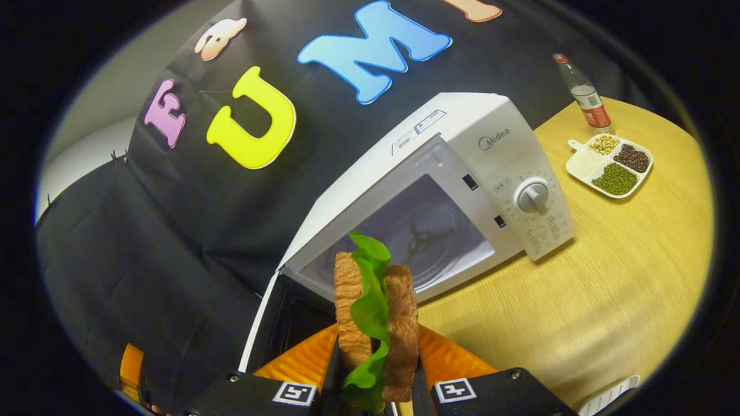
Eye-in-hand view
**Compute the norm of the vector from pixel (x=527, y=205) to pixel (x=211, y=244). Give it in inches.**
41.4 in

**So how far away from us is pixel (x=299, y=333) in this picture in inches?**
9.9 in

**Report the depth value at pixel (x=333, y=363). Give it in inches.**
3.2 in

**Is pixel (x=354, y=211) or is pixel (x=527, y=205) the farther one from the camera?**
pixel (x=354, y=211)

